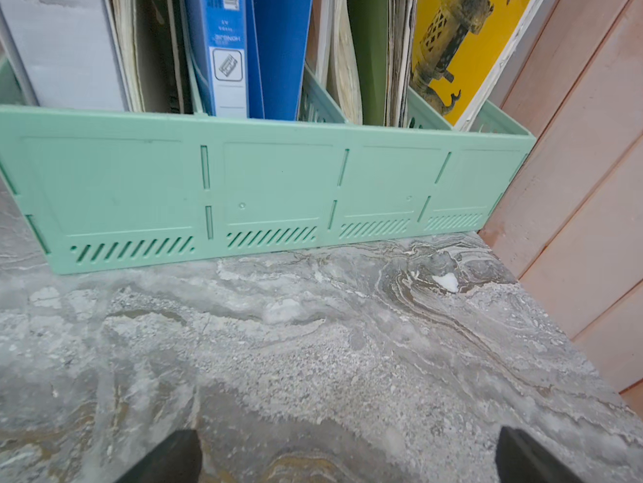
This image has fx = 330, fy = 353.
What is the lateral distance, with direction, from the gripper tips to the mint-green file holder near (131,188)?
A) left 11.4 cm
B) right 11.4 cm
A) left 11.4 cm
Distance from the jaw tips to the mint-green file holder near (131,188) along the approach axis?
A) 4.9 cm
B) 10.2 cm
B) 10.2 cm
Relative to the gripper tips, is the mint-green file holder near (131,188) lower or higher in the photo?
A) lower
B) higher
B) higher
